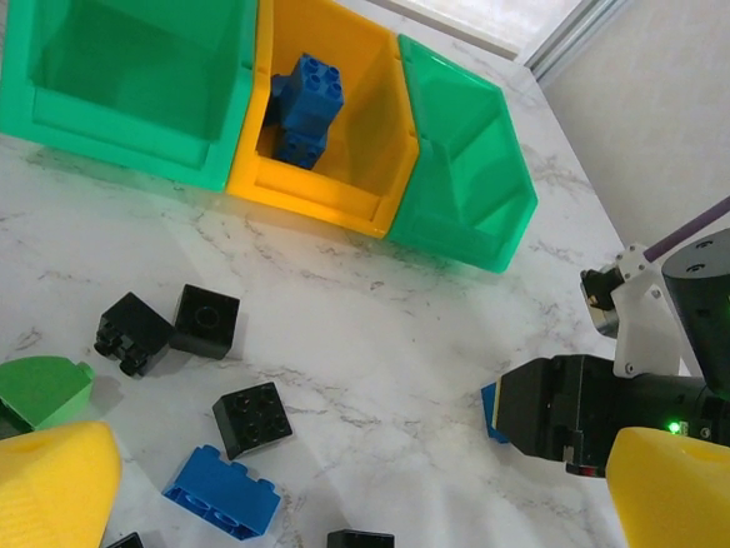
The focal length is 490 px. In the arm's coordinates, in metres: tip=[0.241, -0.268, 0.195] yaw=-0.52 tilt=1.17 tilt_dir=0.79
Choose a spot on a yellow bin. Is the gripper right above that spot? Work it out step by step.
Yellow bin: at (373, 138)
Going straight down, the gripper lands at: (161, 542)
Offset right in the picture ≈ 0.088 m
Offset up in the picture ≈ 0.298 m
Picture right, in the arm's axes = (cos(yaw), sin(yaw)) = (cos(-0.52), sin(-0.52)) = (0.868, -0.497)
Picture up, in the arm's axes = (-sin(yaw), cos(yaw)) = (0.497, 0.868)
Move = offset right × picture right + offset up × picture up = 0.088 × (0.868, -0.497) + 0.298 × (0.497, 0.868) = (0.224, 0.215) m
Goal = tip + move = (0.241, -0.268) + (0.224, 0.215) = (0.465, -0.053) m
Length of the move = √(0.224² + 0.215²) = 0.310 m
Lined up (within 0.02 m)? 0.310 ≥ 0.02, so no
